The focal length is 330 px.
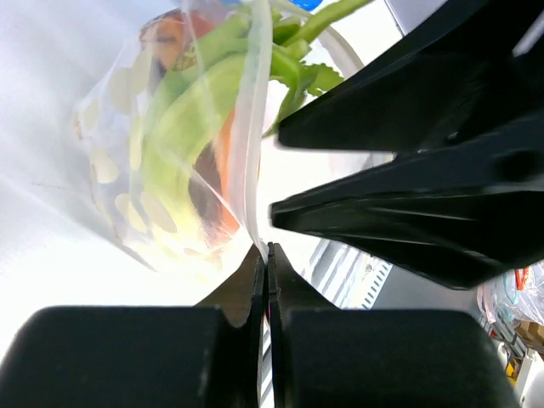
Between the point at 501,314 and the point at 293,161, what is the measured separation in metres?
0.670

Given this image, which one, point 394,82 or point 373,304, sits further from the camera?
point 373,304

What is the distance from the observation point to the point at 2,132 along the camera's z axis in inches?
11.21

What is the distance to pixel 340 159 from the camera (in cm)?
50.5

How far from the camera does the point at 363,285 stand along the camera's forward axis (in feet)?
1.798

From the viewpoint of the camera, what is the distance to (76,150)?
31.6 cm

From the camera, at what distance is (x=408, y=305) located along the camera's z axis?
0.621m

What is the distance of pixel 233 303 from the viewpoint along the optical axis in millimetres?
80

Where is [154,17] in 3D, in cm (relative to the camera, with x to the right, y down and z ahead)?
(-12.6, -20.1, 34.7)

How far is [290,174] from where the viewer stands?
45.5cm

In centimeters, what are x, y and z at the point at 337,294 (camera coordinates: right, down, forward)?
(9.9, 13.6, 51.6)

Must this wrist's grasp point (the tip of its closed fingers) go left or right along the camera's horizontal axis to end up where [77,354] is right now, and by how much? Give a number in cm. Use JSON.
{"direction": "left", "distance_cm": 1.6}

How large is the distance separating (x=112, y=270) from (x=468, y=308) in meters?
0.758

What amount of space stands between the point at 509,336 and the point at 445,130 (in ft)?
3.160

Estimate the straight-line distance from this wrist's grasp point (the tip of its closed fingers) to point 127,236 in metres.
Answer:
0.239

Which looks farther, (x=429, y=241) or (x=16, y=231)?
(x=16, y=231)

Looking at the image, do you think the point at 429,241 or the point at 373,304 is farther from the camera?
the point at 373,304

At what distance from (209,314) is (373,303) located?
58.2 centimetres

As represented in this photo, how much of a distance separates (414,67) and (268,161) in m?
0.322

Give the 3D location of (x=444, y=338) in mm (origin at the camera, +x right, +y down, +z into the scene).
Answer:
(16, 13, 31)

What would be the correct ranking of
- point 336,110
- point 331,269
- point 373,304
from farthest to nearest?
1. point 373,304
2. point 331,269
3. point 336,110

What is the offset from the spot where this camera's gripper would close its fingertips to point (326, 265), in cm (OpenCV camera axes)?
(8.3, 6.9, 35.4)

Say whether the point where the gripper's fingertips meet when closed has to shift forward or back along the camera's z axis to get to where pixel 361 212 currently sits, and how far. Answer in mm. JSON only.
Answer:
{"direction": "back", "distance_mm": 39}

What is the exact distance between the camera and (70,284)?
0.319 m

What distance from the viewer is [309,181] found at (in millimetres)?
475

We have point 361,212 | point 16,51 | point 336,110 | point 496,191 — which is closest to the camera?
point 496,191

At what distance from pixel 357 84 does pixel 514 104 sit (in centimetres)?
5.5
